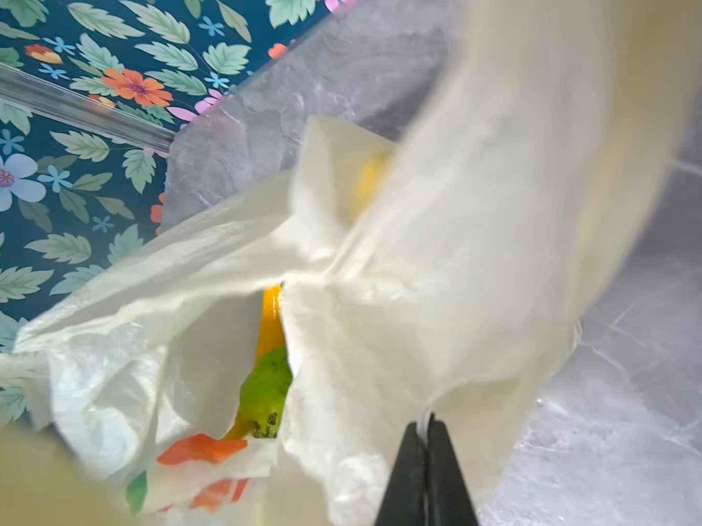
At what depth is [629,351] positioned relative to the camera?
0.17 metres

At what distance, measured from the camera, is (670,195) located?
160 millimetres

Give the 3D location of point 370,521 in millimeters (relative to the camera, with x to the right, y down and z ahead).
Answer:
(9, 95, 143)

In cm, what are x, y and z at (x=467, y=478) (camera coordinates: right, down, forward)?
(6.2, 10.6, 18.0)

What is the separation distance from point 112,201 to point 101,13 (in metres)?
0.30

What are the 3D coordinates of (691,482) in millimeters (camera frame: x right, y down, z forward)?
(166, 103, 146)

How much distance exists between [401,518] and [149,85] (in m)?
0.70

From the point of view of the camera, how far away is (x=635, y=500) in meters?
0.16

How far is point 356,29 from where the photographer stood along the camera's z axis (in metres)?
0.37

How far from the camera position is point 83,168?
0.68m

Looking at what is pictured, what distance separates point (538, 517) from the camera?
0.641 feet

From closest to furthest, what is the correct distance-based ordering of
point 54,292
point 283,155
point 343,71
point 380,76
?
point 380,76 < point 343,71 < point 283,155 < point 54,292

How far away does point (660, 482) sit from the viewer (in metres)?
0.15

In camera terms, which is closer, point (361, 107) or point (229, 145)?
point (361, 107)

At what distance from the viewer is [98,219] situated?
2.258 feet

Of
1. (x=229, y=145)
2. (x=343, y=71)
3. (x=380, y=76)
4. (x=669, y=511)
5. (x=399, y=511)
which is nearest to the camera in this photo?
(x=399, y=511)

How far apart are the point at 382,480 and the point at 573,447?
0.12 meters

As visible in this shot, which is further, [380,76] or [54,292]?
[54,292]

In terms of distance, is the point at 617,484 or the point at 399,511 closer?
the point at 399,511

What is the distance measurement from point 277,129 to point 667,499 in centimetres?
47.6

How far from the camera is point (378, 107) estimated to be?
33.3 centimetres

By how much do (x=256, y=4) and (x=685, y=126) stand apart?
474 mm

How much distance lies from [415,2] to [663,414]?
363 millimetres
